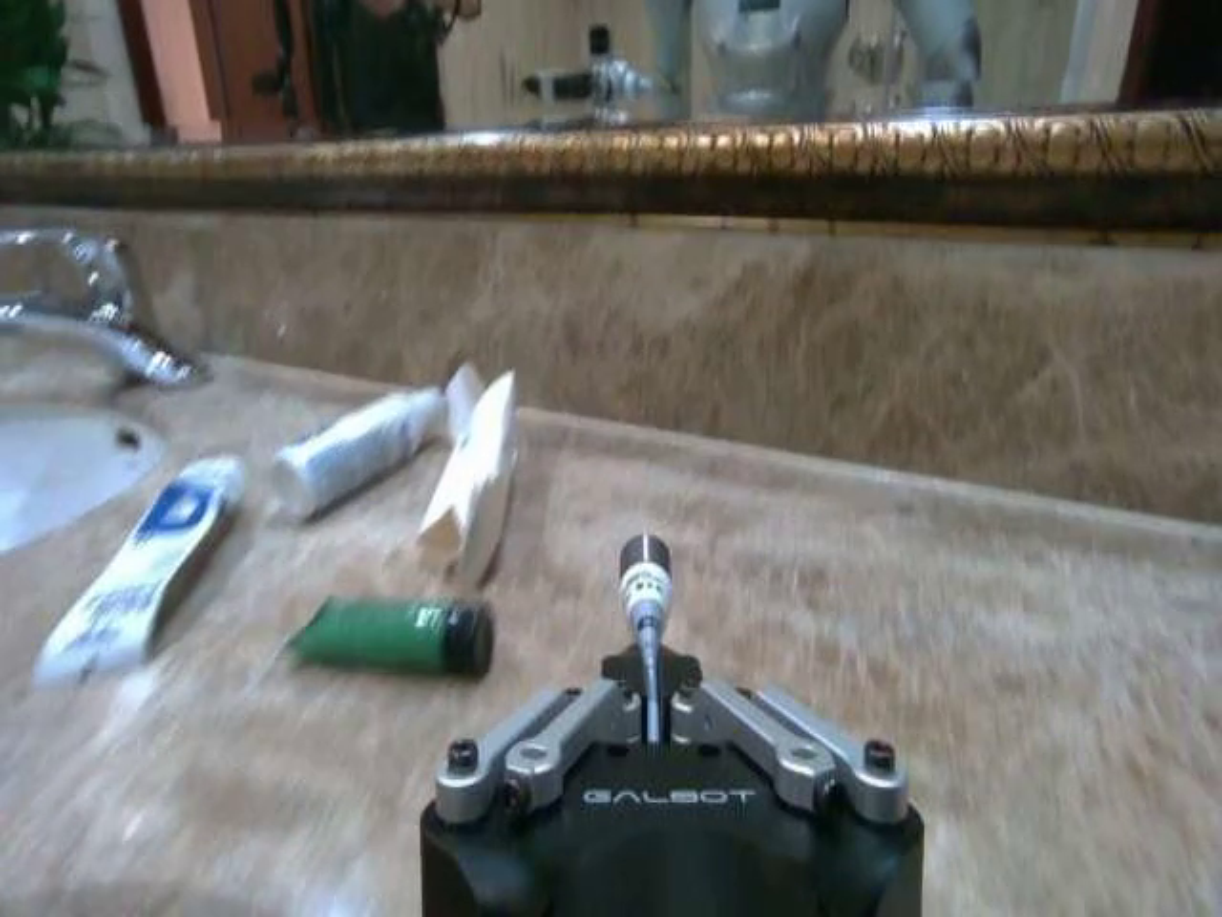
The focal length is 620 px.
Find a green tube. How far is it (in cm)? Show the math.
Position in the image: (392, 635)
Edge pixels: (301, 631), (493, 639)
Size in pixels = √((493 − 301)² + (639 − 631)²) = 192 px
Actual size ≈ 9.8 cm
Distance from the camera = focal length × actual size / size in pixels = 620 × 9.8 / 192 = 31.6 cm
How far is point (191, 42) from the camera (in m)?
2.21
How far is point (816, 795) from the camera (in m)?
0.12
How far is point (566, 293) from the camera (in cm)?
51.8
